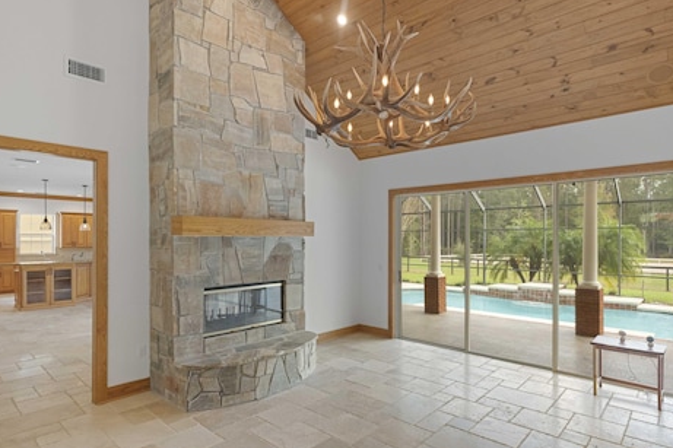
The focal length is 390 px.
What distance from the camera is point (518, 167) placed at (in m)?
4.74

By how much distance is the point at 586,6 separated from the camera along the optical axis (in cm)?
319

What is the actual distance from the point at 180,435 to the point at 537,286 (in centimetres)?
430

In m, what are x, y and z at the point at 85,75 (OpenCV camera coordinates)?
(-2.31, -1.36, 3.90)

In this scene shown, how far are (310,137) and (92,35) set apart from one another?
2.67 metres

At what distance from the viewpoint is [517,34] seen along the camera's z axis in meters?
3.62

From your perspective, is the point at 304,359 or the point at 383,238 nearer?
the point at 304,359

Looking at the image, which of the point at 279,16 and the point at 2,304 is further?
the point at 2,304

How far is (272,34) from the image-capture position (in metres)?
4.73

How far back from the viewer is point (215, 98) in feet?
13.7

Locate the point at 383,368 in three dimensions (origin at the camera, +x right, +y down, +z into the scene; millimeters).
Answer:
(570, 1744, 4602)

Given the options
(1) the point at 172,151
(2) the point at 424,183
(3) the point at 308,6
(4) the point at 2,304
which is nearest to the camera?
(1) the point at 172,151

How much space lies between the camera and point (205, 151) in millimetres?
4074

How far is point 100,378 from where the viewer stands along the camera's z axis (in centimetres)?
380

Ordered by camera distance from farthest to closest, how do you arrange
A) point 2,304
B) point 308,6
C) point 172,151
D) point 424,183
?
1. point 2,304
2. point 424,183
3. point 308,6
4. point 172,151

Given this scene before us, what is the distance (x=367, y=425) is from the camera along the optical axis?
3.19 meters

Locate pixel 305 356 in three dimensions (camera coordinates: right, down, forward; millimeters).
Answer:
(-329, 1481, 4312)

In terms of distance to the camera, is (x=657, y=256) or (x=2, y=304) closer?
(x=657, y=256)

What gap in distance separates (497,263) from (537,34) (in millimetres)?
2807

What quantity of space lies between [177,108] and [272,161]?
113 cm

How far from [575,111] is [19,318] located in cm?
972

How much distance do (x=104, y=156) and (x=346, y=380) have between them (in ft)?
10.9

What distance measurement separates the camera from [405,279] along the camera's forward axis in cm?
608
